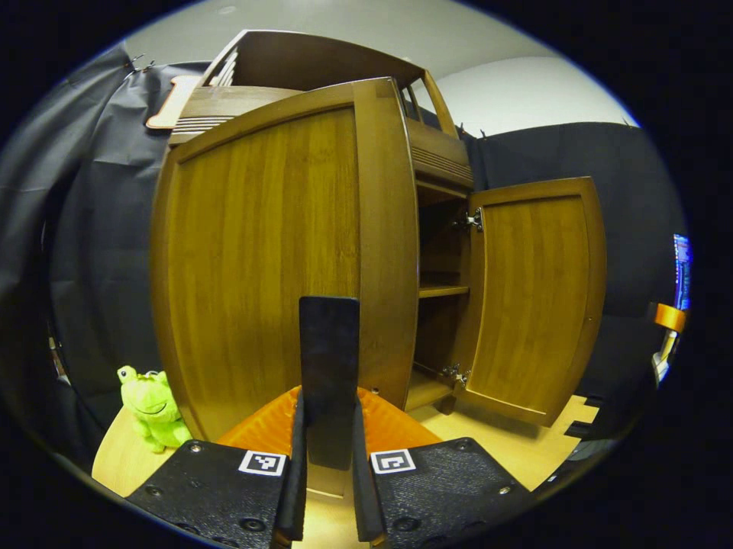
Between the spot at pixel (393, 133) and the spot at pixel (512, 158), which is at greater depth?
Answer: spot at pixel (512, 158)
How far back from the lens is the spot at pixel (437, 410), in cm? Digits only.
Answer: 55.8
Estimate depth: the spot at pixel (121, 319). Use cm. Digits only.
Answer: 40.8
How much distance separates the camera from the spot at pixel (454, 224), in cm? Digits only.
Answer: 50.3
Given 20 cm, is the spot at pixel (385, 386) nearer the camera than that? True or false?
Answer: True
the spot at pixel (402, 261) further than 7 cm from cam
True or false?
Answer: True
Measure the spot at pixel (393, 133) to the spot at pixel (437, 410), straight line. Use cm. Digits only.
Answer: 70.0
